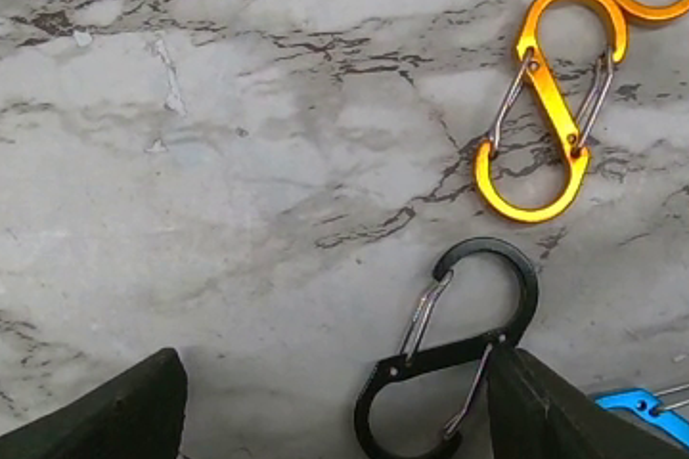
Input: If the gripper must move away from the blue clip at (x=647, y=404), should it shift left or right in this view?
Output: left
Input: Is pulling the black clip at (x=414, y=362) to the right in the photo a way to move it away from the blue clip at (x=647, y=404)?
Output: no
